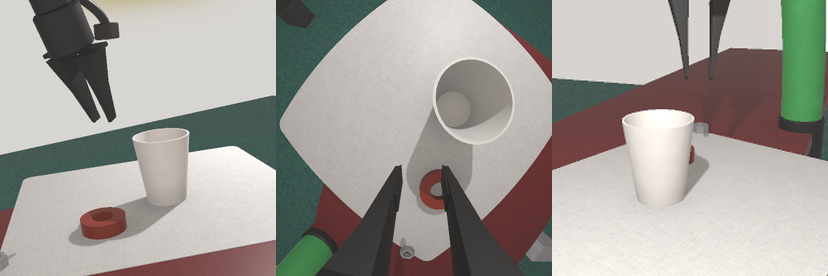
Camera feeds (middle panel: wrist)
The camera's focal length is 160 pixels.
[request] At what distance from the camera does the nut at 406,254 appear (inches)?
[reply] 10.6 inches
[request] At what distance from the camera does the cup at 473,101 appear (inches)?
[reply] 9.2 inches
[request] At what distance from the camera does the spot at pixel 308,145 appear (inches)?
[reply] 10.2 inches
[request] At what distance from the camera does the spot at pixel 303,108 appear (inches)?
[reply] 10.0 inches
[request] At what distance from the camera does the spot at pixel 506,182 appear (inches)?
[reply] 10.3 inches
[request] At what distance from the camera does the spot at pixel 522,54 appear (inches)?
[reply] 9.6 inches
